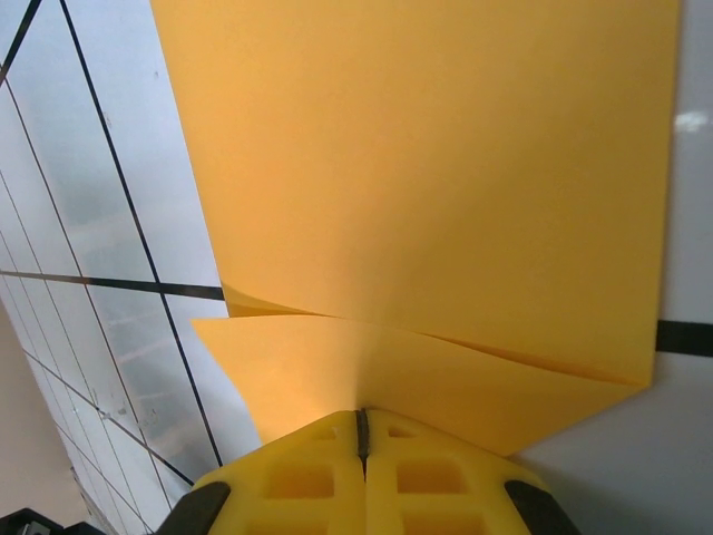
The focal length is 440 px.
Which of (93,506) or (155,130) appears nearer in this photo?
(155,130)

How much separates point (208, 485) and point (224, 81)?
74 millimetres

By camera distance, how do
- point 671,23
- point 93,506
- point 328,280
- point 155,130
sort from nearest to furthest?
point 671,23 → point 328,280 → point 155,130 → point 93,506

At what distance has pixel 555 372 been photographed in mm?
61

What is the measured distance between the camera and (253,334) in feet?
0.365

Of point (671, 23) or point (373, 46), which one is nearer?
point (671, 23)

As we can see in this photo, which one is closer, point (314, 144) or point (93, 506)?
point (314, 144)

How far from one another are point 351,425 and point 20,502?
0.711 metres

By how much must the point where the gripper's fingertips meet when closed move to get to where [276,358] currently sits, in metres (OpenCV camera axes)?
(-0.021, -0.013, 0.015)

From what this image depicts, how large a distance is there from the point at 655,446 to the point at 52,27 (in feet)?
0.625

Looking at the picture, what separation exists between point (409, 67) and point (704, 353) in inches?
1.97

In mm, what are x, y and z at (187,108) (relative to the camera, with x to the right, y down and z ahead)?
(-39, -38, 101)

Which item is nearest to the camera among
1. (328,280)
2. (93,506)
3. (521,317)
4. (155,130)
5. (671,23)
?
(671,23)

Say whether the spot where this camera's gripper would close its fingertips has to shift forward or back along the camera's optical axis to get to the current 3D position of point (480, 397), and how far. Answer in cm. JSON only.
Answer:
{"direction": "back", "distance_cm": 2.3}

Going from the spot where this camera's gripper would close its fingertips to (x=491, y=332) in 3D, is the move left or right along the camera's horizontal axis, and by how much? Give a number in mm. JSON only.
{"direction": "right", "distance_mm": 18}

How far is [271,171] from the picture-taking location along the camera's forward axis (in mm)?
85

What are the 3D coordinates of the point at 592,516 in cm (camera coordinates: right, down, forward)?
(3.5, 3.6, 6.5)

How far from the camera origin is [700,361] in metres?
0.048

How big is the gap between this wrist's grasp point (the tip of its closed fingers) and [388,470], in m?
0.027

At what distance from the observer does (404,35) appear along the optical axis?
0.195ft

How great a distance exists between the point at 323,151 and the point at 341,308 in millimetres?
30

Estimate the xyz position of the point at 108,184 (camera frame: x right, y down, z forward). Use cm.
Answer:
(-8.7, -3.1, 15.3)

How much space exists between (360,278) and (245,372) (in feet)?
0.195

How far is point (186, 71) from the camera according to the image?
9.6 cm

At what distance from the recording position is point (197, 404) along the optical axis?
16.4 centimetres

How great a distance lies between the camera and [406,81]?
61 millimetres

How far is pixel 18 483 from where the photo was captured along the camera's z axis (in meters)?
0.566
